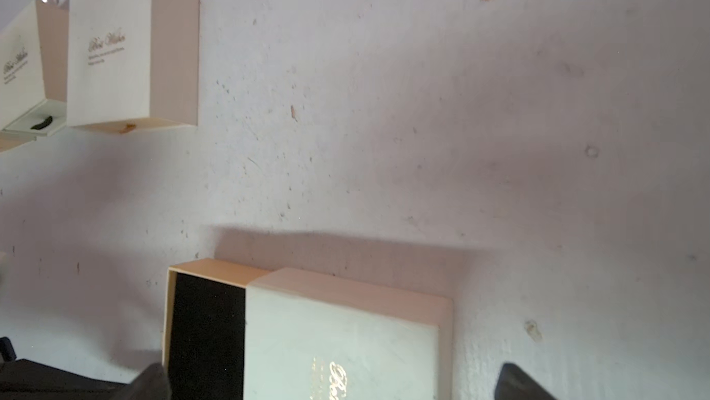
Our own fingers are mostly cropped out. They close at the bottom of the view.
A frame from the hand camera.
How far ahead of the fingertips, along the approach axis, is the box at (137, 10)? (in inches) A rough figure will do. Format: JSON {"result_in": 7}
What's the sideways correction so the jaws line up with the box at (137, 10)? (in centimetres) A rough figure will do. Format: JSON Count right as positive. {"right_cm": -12}
